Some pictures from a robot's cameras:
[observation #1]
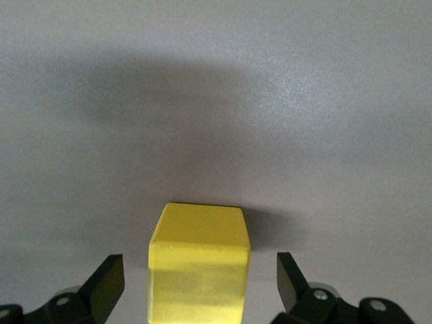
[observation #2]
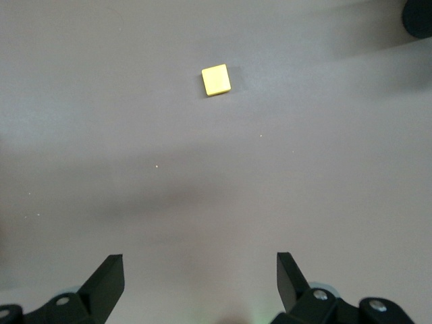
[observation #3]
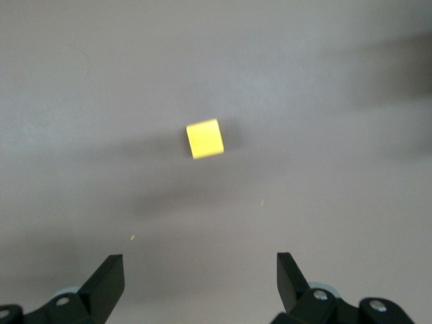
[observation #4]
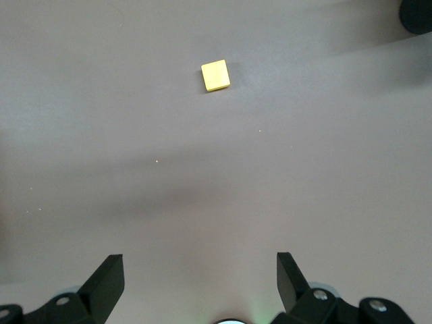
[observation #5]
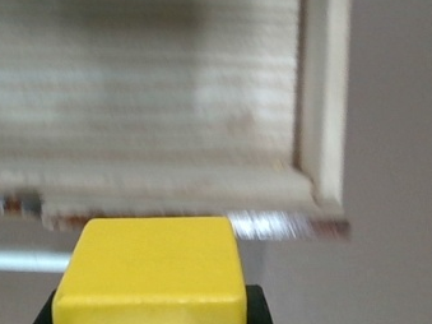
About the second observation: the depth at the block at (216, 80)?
The distance from the camera to the block at (216, 80) is 516 mm.

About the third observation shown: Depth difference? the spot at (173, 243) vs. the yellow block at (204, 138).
The spot at (173, 243) is more remote from the camera than the yellow block at (204, 138) by 77 mm.

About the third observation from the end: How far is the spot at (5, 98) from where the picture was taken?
The spot at (5, 98) lies at roughly 438 mm from the camera.

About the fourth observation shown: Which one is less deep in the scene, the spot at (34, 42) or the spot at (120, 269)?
Of the spot at (34, 42) and the spot at (120, 269), the lower depth value goes to the spot at (120, 269).

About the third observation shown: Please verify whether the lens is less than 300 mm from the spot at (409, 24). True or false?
False

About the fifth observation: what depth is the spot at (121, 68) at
From the lens, the spot at (121, 68) is about 275 mm away.

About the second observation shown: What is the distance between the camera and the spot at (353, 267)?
The spot at (353, 267) lies at roughly 643 mm from the camera.

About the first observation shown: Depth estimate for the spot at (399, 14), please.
The range from the camera to the spot at (399, 14) is 140 mm.

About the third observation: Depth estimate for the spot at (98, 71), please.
Seen from the camera, the spot at (98, 71) lies at a depth of 429 mm.

